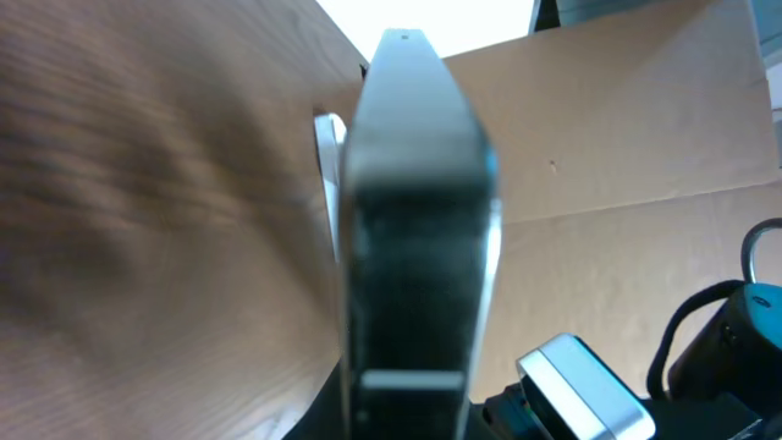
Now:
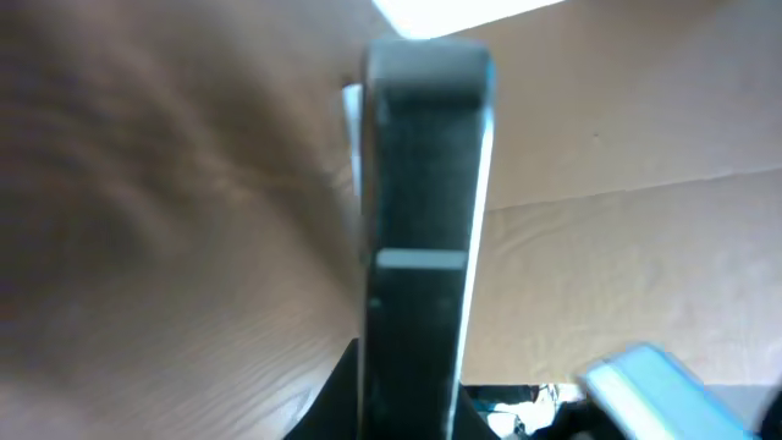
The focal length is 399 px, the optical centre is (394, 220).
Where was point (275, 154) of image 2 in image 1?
[252, 181]
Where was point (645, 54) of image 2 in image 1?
[598, 88]
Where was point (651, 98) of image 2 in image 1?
[605, 128]
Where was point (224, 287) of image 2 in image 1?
[202, 311]
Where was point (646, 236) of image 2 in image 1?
[604, 256]
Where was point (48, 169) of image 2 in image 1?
[39, 201]
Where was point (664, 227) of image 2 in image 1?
[619, 248]
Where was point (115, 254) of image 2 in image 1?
[99, 281]
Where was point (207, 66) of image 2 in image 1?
[188, 100]
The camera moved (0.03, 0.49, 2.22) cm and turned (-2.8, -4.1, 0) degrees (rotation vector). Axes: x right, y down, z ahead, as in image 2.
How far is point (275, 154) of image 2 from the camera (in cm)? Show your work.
Same point in image 1: (252, 181)
Lens distortion: small
Corrected for the turn = (252, 181) rotated by (2.8, 4.1, 0) degrees = (283, 162)
Disparity in x = 283 - 275 = 8 px, too small to triangulate
Depth by eye: about 36.8 cm
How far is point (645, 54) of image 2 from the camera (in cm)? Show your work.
Same point in image 1: (598, 88)
Lens distortion: small
Corrected for the turn = (598, 88) rotated by (2.8, 4.1, 0) degrees = (640, 60)
Disparity in y = 60 - 54 = 6 px, too small to triangulate
Depth by eye: about 77.9 cm
